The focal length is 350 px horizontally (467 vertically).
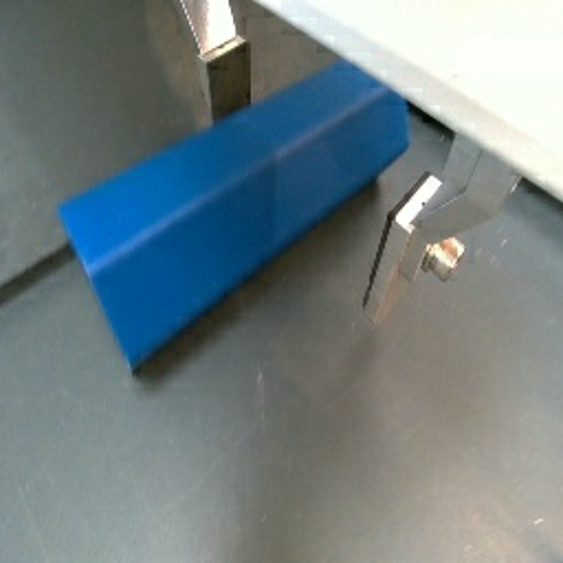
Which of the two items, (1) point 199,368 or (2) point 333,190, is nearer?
(1) point 199,368

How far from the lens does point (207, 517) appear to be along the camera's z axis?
0.108 m

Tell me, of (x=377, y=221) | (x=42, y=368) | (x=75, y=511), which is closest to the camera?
(x=75, y=511)

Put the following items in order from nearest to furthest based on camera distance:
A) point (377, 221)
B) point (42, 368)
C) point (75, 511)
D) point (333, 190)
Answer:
point (75, 511) < point (42, 368) < point (333, 190) < point (377, 221)

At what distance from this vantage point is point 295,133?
0.444ft

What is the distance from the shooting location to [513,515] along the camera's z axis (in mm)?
114

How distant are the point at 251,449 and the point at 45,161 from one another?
4.79 inches

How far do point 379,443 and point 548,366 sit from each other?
0.267 feet

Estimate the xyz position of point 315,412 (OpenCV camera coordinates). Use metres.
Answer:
(0.015, 0.035, 0.127)

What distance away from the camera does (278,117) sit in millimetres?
138

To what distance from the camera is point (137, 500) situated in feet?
0.358

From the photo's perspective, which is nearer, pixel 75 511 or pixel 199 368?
pixel 75 511

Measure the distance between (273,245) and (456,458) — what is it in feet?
0.297

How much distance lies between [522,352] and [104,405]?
16.8 centimetres

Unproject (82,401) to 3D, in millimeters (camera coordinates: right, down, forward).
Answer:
(-69, 32, 123)

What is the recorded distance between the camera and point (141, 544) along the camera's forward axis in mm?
103

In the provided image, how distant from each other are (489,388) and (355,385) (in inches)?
2.14

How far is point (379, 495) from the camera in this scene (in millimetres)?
114

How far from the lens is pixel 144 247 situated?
11.0 centimetres

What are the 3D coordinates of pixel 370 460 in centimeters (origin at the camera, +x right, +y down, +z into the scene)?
(3.3, 4.6, 12.0)

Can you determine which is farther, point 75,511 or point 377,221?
point 377,221

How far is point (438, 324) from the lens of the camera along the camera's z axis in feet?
0.490

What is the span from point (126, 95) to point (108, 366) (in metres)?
0.094
